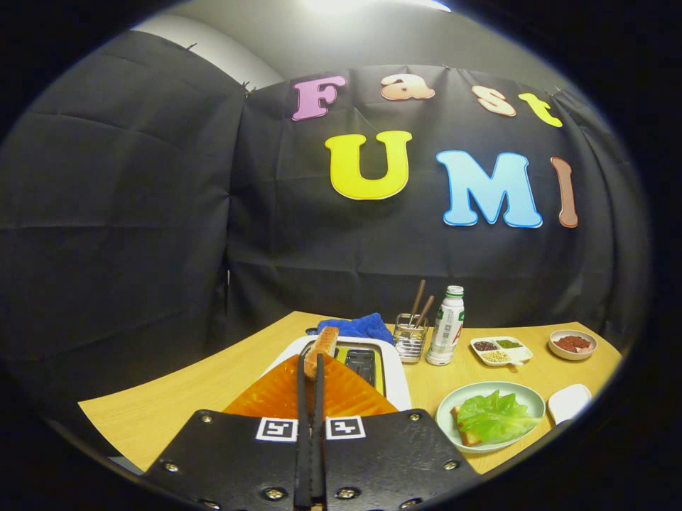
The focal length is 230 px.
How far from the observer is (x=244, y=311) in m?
0.91

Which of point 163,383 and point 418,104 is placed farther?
point 418,104

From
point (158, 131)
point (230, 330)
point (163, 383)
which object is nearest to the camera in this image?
point (163, 383)

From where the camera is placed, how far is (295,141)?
832 millimetres

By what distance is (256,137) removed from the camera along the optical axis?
34.13 inches

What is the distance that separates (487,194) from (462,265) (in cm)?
28.4

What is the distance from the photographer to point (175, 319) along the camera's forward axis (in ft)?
2.17

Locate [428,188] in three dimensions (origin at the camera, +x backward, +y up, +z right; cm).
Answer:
(-69.3, 24.9, 28.7)

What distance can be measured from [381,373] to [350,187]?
705 millimetres

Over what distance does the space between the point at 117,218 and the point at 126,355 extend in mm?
505

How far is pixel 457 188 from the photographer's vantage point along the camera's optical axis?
2.163 ft

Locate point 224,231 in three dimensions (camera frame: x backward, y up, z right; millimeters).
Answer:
(-903, 126, -492)

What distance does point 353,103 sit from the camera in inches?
30.16

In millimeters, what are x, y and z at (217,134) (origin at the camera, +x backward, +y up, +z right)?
(-767, 610, -505)

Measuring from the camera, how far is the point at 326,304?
802 millimetres

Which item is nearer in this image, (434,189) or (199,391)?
(199,391)

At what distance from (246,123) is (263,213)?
1.855ft

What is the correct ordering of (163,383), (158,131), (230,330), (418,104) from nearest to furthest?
(163,383)
(158,131)
(418,104)
(230,330)

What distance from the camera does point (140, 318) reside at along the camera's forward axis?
514mm

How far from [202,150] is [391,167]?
28.42 inches

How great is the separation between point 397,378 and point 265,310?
2.651 feet

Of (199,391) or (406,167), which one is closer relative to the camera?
(199,391)

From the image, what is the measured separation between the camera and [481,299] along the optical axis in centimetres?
63.9
